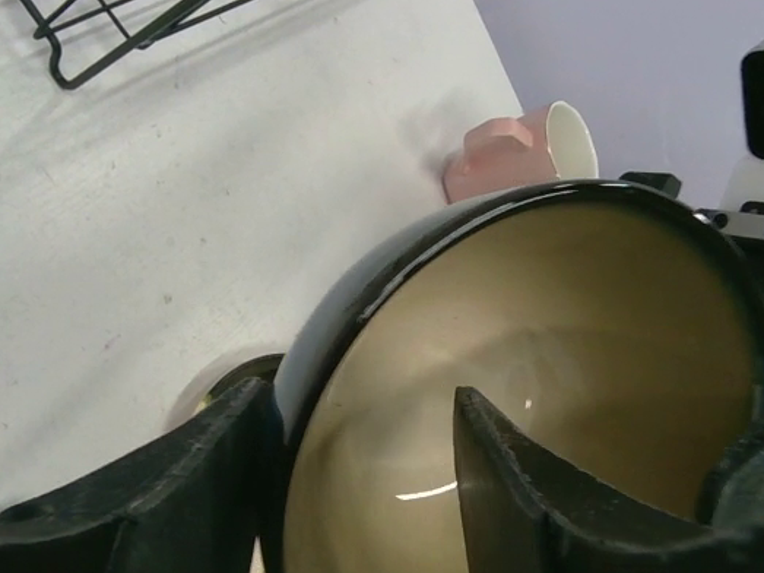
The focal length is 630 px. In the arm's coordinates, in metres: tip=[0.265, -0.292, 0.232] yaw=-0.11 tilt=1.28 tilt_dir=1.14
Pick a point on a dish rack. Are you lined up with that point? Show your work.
Dish rack: at (86, 2)
Spot straight below the gripper: (360, 396)
Error right in the image ≈ -0.010 m
Error up in the image ≈ 0.234 m
Image right, in the arm's axes = (cos(yaw), sin(yaw)) = (cos(-0.11), sin(-0.11)) = (0.994, -0.110)
Image up, in the arm's axes = (-sin(yaw), cos(yaw)) = (0.110, 0.994)
Move = error right × image right + error up × image up = -0.010 × (0.994, -0.110) + 0.234 × (0.110, 0.994) = (0.016, 0.234) m
Target = tip + move = (0.265, -0.292) + (0.016, 0.234) = (0.281, -0.058) m
Length of the move = √(0.016² + 0.234²) = 0.235 m
Lined up (within 0.02 m)? 0.235 ≥ 0.02, so no
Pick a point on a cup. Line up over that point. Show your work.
Cup: at (533, 149)
Spot straight below the gripper: (360, 396)
Error right in the image ≈ 0.286 m
Error up in the image ≈ 0.232 m
Image right, in the arm's axes = (cos(yaw), sin(yaw)) = (cos(-0.11), sin(-0.11)) = (0.994, -0.110)
Image up, in the arm's axes = (-sin(yaw), cos(yaw)) = (0.110, 0.994)
Move = error right × image right + error up × image up = 0.286 × (0.994, -0.110) + 0.232 × (0.110, 0.994) = (0.310, 0.199) m
Target = tip + move = (0.265, -0.292) + (0.310, 0.199) = (0.575, -0.093) m
Length of the move = √(0.310² + 0.199²) = 0.368 m
Already lined up (within 0.02 m)? 0.368 ≥ 0.02, so no
